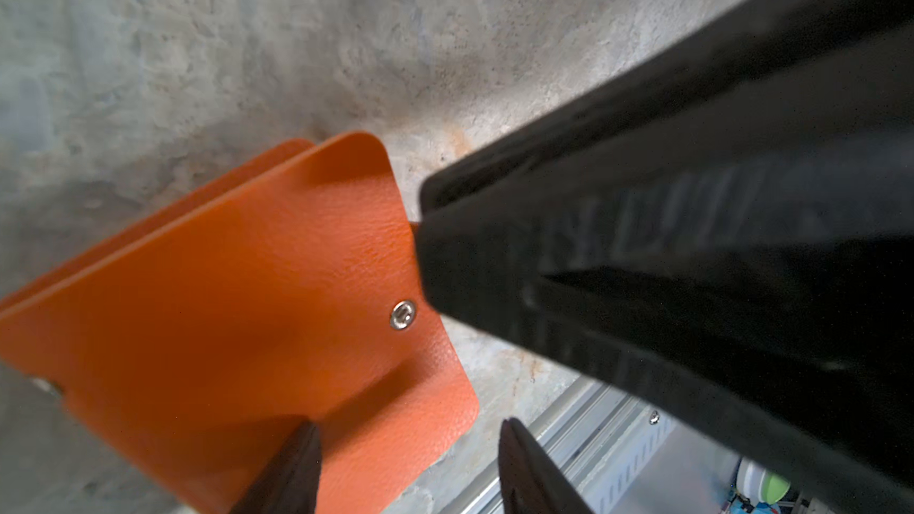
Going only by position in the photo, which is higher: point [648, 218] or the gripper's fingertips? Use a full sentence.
In the photo, point [648, 218] appears higher than the gripper's fingertips.
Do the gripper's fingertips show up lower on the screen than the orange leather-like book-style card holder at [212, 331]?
Yes.
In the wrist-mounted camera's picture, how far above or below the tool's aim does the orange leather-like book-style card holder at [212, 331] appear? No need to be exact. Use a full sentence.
In the gripper frame, the vertical correction needed to align with the orange leather-like book-style card holder at [212, 331] is 4 centimetres up.
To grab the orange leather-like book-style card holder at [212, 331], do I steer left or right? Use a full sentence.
Measured against the claw, the orange leather-like book-style card holder at [212, 331] lies left.
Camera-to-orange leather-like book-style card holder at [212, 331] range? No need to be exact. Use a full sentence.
The orange leather-like book-style card holder at [212, 331] lies at roughly 7 centimetres from the camera.
